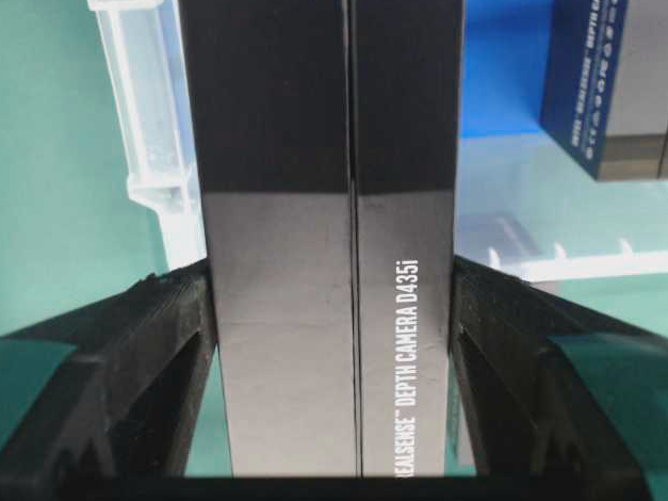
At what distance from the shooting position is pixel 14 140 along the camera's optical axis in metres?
0.42

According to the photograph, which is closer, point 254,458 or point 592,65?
point 254,458

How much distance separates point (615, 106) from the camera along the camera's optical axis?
32.4 centimetres

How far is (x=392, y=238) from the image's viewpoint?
0.481 feet

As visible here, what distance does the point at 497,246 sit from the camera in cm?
33.4

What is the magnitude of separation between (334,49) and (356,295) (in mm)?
53

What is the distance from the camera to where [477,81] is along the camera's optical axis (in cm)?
40.2

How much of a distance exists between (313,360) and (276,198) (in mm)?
40

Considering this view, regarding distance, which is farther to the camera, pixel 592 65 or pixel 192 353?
pixel 592 65

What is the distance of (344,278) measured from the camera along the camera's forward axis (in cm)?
15.0

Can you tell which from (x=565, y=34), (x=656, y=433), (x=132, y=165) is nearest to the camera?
(x=656, y=433)

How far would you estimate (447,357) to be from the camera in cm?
15.9

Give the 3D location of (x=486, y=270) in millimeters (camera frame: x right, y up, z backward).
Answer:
(33, -4, -150)

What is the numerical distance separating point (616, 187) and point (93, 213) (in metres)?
0.33

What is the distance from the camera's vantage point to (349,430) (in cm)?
16.3

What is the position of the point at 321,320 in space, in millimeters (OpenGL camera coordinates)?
(-3, -16, -153)

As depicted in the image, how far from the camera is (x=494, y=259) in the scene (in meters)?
0.33

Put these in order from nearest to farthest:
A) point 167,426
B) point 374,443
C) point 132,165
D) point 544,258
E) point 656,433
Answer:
point 656,433 < point 167,426 < point 374,443 < point 132,165 < point 544,258

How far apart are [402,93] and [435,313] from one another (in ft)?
0.16

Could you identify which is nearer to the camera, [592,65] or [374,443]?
[374,443]

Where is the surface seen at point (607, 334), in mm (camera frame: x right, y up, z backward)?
(43, -13, -107)

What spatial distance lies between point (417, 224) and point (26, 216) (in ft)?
1.24

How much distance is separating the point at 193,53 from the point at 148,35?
0.13 metres
